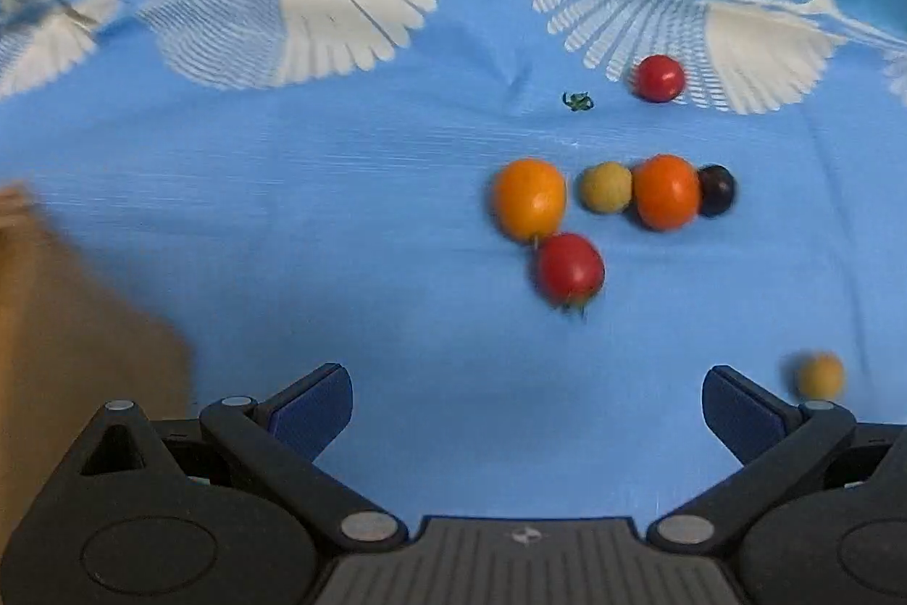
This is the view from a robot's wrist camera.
1. Suppose the planner flips the frame vertically. Which side, left or right, holds the yellow-green round fruit at (607, 185)?
right
2. To tow the yellow-green round fruit at (607, 185) further from the centre of the photo, which side of it should the rope be tied to, left or right?
right
